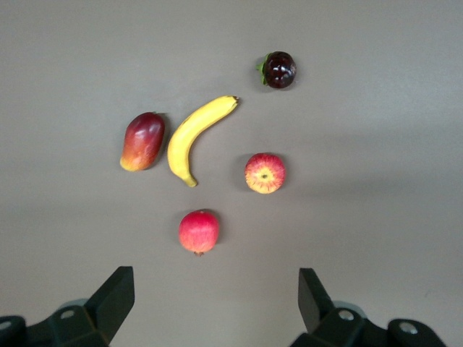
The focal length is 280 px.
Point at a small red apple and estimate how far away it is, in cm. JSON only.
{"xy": [264, 170], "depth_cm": 48.8}
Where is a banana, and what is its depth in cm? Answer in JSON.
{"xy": [210, 113], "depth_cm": 50.4}
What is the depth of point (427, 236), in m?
0.549
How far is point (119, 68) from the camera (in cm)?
53.8
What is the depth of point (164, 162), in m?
0.565
